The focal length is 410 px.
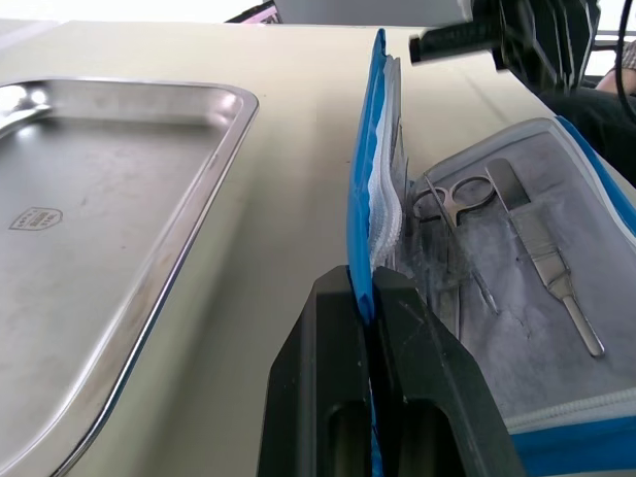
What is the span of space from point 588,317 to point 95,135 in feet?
1.028

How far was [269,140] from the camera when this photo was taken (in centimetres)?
29.9

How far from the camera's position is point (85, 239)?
205 millimetres

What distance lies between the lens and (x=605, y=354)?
10.7 centimetres

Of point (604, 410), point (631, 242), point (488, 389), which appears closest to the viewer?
point (488, 389)

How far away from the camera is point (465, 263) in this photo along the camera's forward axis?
0.530 ft

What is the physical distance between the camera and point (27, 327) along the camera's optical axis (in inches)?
6.44

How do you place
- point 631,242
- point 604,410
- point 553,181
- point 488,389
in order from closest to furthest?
point 488,389 < point 604,410 < point 631,242 < point 553,181

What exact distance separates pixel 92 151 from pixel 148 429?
208mm

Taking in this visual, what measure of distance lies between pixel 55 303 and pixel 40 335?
0.055 feet

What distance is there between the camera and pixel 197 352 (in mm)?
162

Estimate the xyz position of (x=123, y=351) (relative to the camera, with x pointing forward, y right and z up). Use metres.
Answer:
(0.127, -0.061, -0.036)

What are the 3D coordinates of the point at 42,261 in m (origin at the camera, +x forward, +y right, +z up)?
(0.193, -0.133, -0.011)

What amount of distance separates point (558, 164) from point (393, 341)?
13.8 cm

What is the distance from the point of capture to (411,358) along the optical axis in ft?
0.210

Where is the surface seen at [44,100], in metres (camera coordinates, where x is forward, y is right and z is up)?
(0.309, -0.211, 0.107)

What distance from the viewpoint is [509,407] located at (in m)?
0.112

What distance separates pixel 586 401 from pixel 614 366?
0.040 ft

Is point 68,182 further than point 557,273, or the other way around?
point 68,182

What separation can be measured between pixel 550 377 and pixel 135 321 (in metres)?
0.129

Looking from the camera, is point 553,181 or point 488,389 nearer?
point 488,389

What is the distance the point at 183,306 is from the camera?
180 mm

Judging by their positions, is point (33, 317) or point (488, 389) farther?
point (33, 317)
